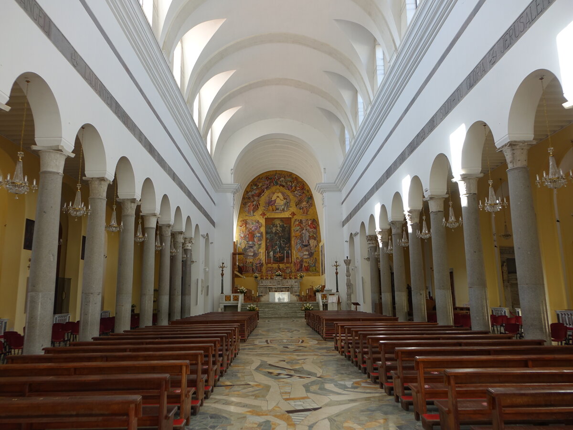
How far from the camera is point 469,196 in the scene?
10016 mm

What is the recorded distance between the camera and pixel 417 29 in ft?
38.3

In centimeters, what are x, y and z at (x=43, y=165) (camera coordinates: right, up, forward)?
(-404, 82, 748)

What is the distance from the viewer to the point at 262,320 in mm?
23641

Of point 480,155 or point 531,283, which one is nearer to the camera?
point 531,283

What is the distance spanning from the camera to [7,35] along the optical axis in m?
5.97

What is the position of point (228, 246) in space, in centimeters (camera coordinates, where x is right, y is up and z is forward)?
(-352, -193, 2730)

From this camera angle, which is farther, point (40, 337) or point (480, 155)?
point (480, 155)

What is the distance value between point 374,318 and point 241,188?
76.9 ft

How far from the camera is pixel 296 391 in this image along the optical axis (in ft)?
22.2

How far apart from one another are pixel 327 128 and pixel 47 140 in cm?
2159

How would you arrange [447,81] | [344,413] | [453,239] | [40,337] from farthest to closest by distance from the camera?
1. [453,239]
2. [447,81]
3. [40,337]
4. [344,413]

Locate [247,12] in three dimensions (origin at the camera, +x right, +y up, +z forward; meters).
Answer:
(-1.48, 7.62, 16.89)

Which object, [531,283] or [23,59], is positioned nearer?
[23,59]

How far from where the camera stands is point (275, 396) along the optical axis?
6.44 m

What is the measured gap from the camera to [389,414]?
215 inches

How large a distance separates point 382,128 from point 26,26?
41.9ft

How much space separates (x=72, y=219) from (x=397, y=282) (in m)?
12.2

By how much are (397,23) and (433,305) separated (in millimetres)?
13071

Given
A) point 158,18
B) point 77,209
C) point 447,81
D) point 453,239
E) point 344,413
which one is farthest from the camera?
point 453,239

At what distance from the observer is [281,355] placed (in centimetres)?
1057

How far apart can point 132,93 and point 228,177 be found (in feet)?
55.0

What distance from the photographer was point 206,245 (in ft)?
82.8
